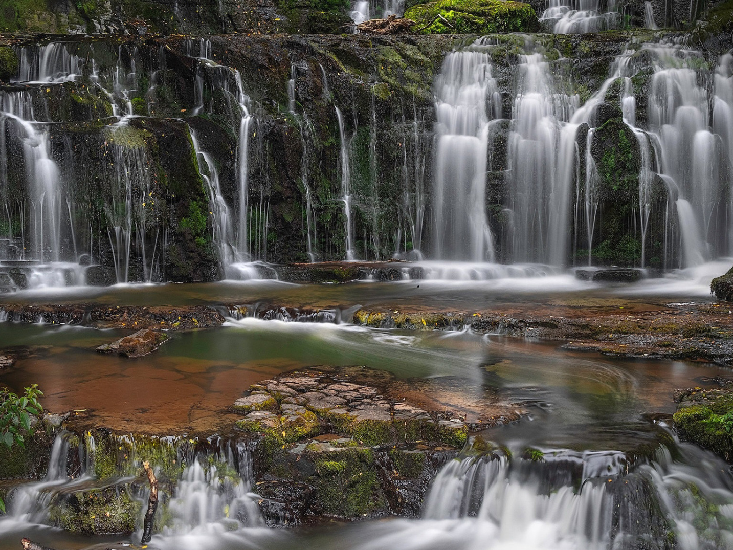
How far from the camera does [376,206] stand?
15.1 m

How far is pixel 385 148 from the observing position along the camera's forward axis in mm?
15203

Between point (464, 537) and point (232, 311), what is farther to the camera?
point (232, 311)

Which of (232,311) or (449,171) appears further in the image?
(449,171)

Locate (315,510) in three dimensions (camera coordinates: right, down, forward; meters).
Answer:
(-0.34, 1.59, 4.36)

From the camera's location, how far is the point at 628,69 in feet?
48.7

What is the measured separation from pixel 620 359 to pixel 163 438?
4.62m

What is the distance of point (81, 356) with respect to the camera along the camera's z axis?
23.0 feet

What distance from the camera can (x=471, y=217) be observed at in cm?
1463

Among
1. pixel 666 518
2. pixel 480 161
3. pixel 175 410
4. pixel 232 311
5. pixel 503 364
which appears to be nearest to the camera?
pixel 666 518

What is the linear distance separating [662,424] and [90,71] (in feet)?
45.6

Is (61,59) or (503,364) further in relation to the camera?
(61,59)

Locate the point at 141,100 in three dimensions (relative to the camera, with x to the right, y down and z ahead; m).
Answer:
(-4.94, -3.84, 14.26)

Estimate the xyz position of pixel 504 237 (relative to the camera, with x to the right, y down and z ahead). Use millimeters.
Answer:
(3121, -844, 14457)

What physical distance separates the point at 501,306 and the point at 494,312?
717 millimetres

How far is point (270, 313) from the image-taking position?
935 centimetres

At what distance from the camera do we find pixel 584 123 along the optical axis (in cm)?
1398

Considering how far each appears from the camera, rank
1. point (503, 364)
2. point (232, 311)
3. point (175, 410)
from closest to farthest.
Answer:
1. point (175, 410)
2. point (503, 364)
3. point (232, 311)

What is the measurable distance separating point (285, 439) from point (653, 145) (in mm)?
11983

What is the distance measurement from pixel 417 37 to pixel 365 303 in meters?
9.49

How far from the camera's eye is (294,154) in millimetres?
14191

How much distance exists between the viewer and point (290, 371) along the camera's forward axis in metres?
6.31

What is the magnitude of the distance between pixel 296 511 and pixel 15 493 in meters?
1.94
